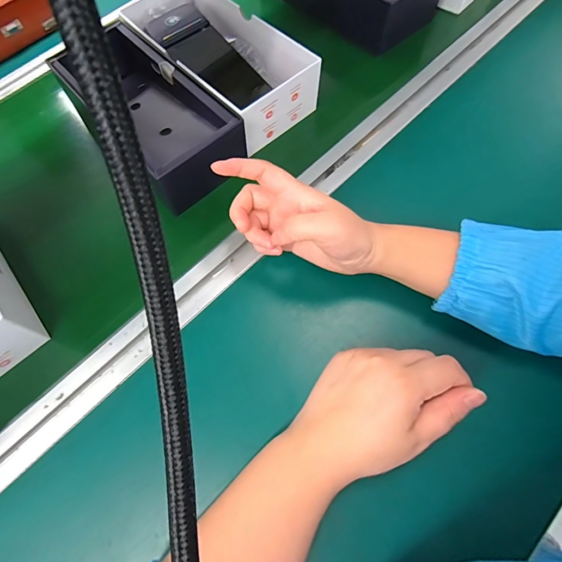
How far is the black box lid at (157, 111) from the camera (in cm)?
44.5
